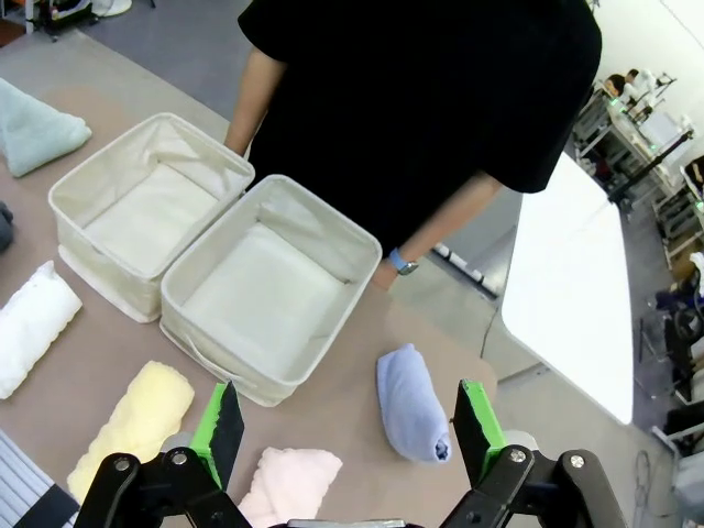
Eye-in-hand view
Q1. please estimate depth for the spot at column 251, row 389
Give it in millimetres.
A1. 528

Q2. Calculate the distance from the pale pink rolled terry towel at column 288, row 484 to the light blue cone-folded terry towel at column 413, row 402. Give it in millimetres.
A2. 209

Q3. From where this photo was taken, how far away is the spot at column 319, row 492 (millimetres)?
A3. 477

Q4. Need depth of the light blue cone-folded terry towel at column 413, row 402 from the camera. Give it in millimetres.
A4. 549

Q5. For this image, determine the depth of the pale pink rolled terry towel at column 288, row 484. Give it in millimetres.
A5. 457

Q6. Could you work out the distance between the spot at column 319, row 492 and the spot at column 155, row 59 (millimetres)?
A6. 2619

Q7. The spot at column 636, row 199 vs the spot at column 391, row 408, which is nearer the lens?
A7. spot at column 391, row 408

